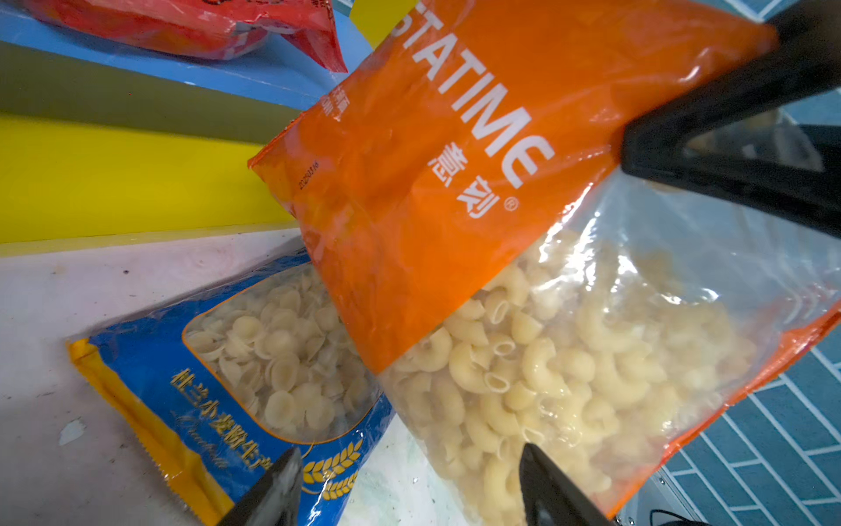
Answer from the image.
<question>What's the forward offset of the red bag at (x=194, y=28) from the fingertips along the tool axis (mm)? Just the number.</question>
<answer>121</answer>
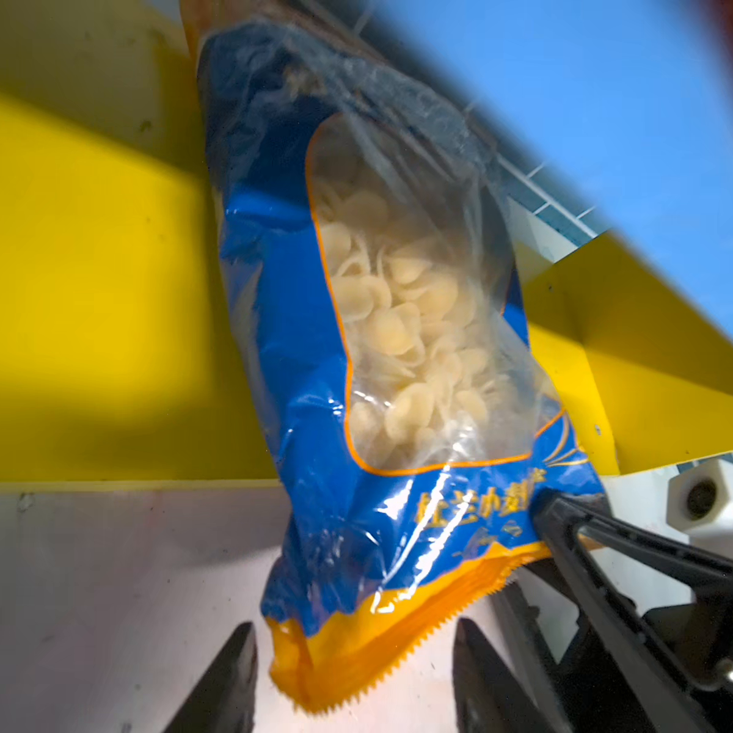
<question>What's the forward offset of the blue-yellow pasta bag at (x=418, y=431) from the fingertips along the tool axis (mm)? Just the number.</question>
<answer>43</answer>
